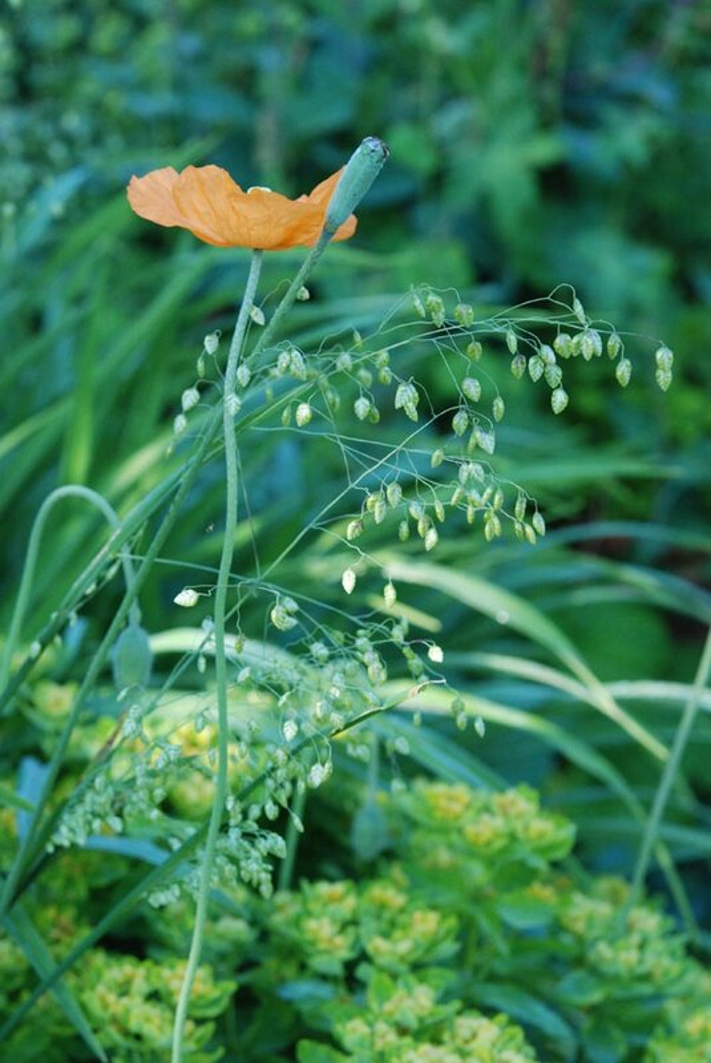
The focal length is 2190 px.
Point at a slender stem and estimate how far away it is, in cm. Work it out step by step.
Position in the image: (291, 292)
Edges: (253, 358), (327, 233)
Size in the image = √((327 - 253)² + (358 - 233)²) = 145 px
Physical size ≈ 3.0 cm
Distance from the camera = focal length × physical size / size in the image = 2190 × 3.0 / 145 = 45.3 cm
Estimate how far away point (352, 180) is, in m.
0.45
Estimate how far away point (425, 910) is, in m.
0.59
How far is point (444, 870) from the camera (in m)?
0.62
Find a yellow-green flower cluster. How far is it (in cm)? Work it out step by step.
Position in the image: (360, 926)
Edges: (270, 918), (455, 936)
Size in the image = √((455 - 270)² + (936 - 918)²) = 186 px
Physical size ≈ 4.9 cm
Distance from the camera = focal length × physical size / size in the image = 2190 × 4.9 / 186 = 57.7 cm
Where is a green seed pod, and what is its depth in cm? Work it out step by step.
Position in the image: (355, 182)
Edges: (326, 233), (379, 140)
Size in the image = √((379 - 326)² + (233 - 140)²) = 107 px
Physical size ≈ 2.2 cm
Distance from the camera = focal length × physical size / size in the image = 2190 × 2.2 / 107 = 45.0 cm
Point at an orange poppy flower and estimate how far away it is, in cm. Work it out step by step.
Position in the image: (234, 209)
Edges: (128, 193), (354, 227)
Size in the image = √((354 - 128)² + (227 - 193)²) = 229 px
Physical size ≈ 4.8 cm
Distance from the camera = focal length × physical size / size in the image = 2190 × 4.8 / 229 = 45.9 cm
